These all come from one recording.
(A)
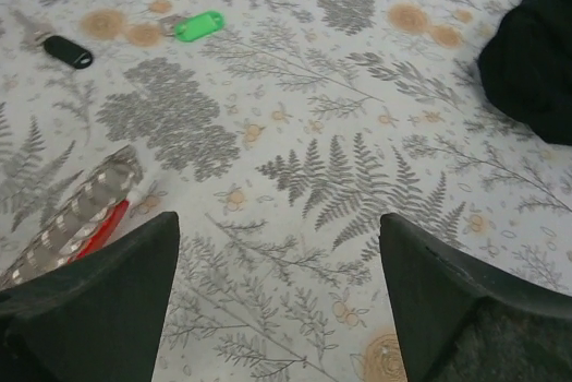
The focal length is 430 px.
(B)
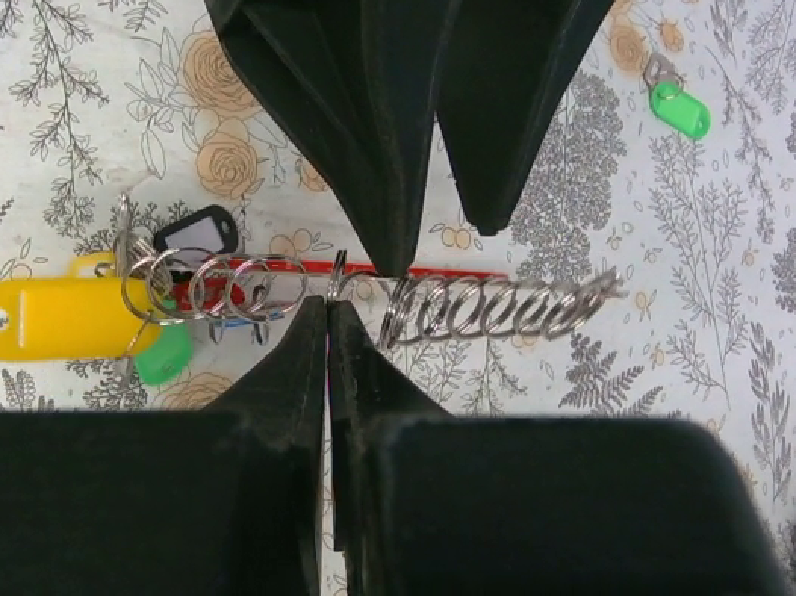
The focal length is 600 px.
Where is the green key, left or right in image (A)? left
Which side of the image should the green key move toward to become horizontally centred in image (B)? left
